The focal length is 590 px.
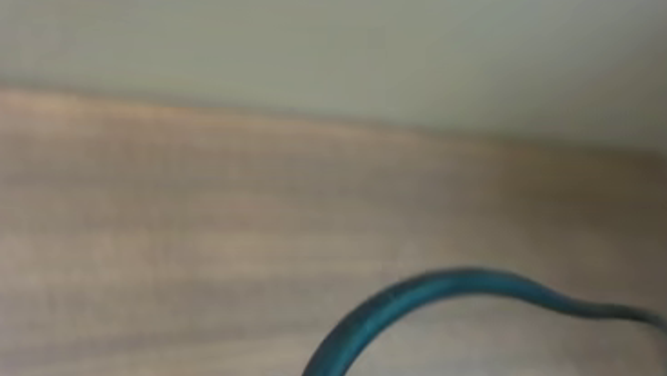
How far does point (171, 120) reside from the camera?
527 millimetres

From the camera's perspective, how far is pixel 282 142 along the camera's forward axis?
57.2 centimetres

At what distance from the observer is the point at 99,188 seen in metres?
0.451

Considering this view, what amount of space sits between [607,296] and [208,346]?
461 mm

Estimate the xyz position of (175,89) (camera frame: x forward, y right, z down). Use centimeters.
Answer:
(53.1, -14.4, -8.9)

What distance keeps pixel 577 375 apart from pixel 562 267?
0.129m

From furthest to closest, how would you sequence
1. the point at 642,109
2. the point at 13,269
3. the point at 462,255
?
the point at 642,109
the point at 462,255
the point at 13,269

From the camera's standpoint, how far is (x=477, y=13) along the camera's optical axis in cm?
56.3

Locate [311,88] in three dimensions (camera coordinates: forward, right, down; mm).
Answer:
(582, -22, -98)

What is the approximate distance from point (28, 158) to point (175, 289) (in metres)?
0.152

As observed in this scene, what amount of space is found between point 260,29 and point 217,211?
0.159 m

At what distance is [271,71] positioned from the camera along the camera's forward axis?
54.8cm

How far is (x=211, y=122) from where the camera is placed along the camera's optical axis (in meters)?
0.547

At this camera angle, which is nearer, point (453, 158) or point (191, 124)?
point (191, 124)

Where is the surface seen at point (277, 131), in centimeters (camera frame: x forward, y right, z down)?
(57.8, -5.6, -5.5)

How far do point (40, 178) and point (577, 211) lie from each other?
59.6 cm

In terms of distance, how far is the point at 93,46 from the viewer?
468mm

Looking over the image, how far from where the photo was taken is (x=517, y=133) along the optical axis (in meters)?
0.755

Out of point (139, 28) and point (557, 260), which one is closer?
point (139, 28)

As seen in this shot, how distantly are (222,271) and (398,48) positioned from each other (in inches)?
10.82

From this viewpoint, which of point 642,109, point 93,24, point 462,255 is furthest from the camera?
point 642,109

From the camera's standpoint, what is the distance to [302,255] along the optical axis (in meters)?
0.501
